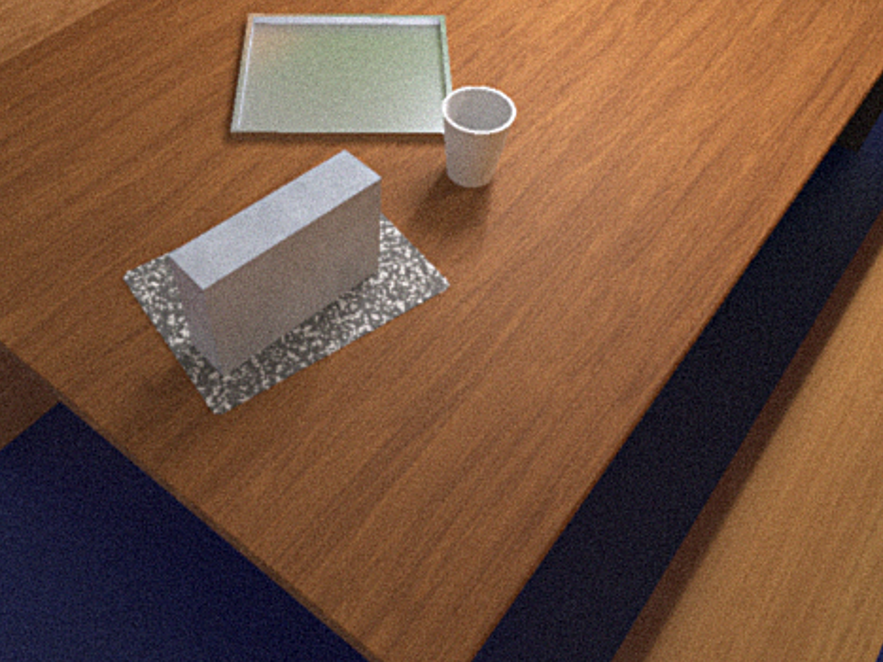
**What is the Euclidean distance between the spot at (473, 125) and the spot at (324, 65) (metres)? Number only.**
0.269

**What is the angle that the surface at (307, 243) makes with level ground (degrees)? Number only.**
90

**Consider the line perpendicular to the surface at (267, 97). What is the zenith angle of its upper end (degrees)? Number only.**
0

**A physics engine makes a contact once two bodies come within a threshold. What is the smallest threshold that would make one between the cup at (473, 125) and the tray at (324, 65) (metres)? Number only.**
0.026

